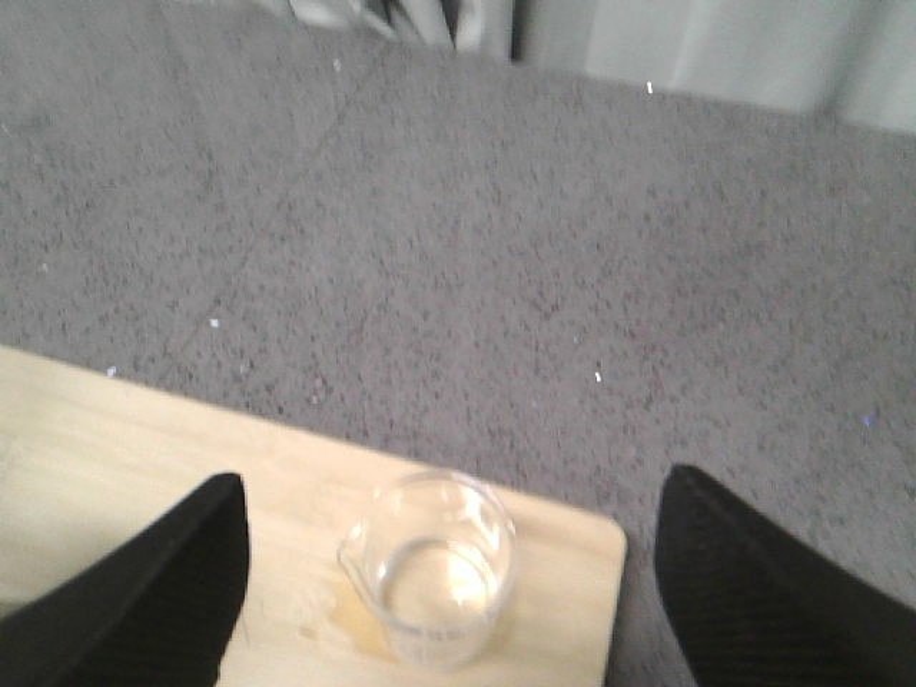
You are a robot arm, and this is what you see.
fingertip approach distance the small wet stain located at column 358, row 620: 9.4 centimetres
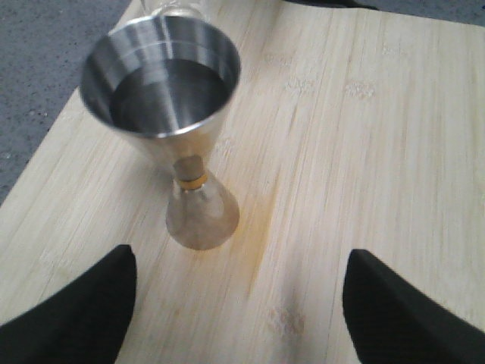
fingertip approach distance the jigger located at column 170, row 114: 3.0 centimetres
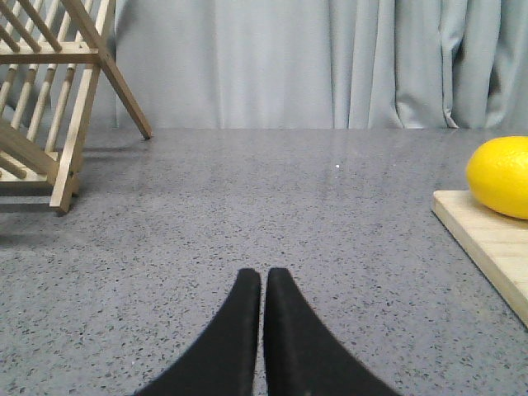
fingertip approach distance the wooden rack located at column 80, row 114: 32.6 centimetres
